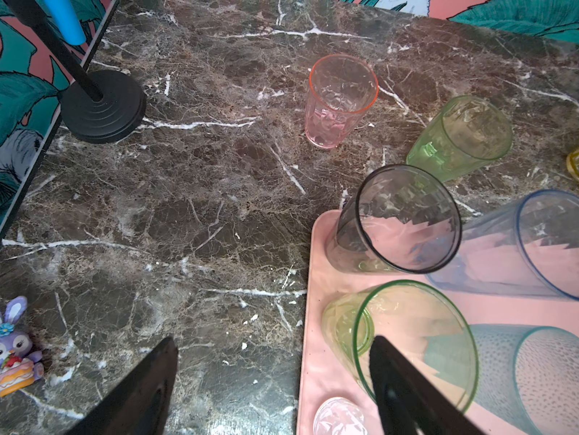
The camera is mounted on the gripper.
What's the depth of the spot at x=176, y=218 in this frame? Give it in centimeters. Format: JSON
Answer:
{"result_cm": 31.4}
Where along the depth axis is the spot at x=482, y=176, counting from the camera? Give it in centimeters. Format: JSON
Answer:
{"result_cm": 39.2}
is the spot at x=130, y=224 closer than 20 cm to the camera
Format: JSON
Answer:
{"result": false}
distance from camera to the spot at x=282, y=91? Give it in centimeters. Format: JSON
Answer:
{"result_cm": 39.1}
Which would the camera see as farther away: the spot at x=546, y=232 or the spot at x=251, y=368? Format: JSON
Answer:
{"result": "spot at x=251, y=368"}
